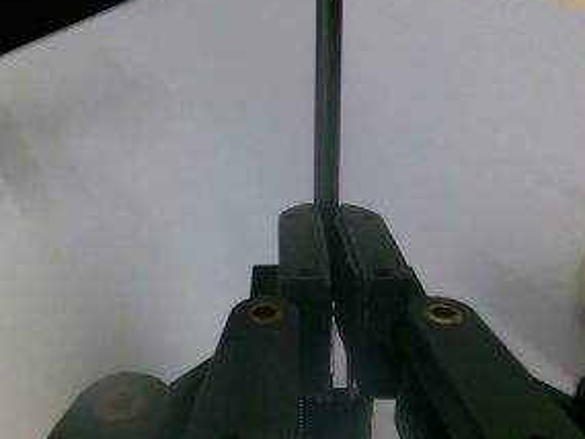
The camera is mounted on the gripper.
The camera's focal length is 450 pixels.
more distant of pixel (366, 120) / pixel (520, 156) = pixel (366, 120)
distance pixel (520, 156) to pixel (349, 314) (cm) = 21.3
Euclidean distance pixel (366, 120) to pixel (212, 337) (cm) = 17.0
pixel (512, 275) depth value (cm) = 20.8
viewer distance to pixel (212, 337) (cm) = 21.8
pixel (378, 25) to pixel (563, 384) dist (cm) = 29.5
depth of pixel (378, 25) (cm) = 36.4
